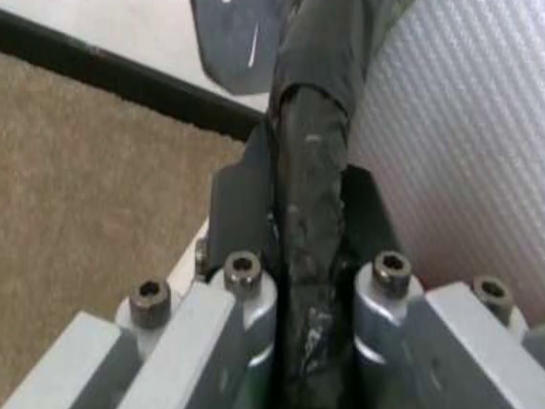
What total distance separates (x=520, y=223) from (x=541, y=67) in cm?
4.3

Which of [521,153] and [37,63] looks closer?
[521,153]

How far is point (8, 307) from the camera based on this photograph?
0.45m

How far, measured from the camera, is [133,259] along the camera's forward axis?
52.4 centimetres

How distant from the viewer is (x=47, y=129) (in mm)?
522

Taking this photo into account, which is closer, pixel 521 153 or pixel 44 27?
pixel 521 153

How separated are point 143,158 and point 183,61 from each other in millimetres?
105

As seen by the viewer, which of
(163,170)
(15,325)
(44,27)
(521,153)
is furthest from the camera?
(163,170)

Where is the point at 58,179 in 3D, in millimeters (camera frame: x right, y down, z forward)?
(-245, -21, 511)

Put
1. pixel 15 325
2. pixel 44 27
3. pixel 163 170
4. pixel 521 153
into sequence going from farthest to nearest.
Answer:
1. pixel 163 170
2. pixel 44 27
3. pixel 15 325
4. pixel 521 153

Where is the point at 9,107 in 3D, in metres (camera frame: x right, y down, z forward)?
(-0.304, -0.084, 0.508)

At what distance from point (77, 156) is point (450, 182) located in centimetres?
46.6

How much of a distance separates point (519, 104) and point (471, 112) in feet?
0.05

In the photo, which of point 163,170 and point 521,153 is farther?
point 163,170

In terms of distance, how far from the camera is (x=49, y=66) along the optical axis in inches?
21.12

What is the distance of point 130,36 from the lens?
0.51 meters

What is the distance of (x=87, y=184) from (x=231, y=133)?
0.646ft

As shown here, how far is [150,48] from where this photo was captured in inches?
20.53

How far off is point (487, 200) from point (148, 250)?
1.405ft

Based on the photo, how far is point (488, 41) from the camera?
0.15m

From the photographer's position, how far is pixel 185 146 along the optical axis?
0.60 metres

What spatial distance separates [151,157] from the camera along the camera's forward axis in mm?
572

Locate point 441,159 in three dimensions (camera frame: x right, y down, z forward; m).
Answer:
(0.060, -0.012, 0.167)
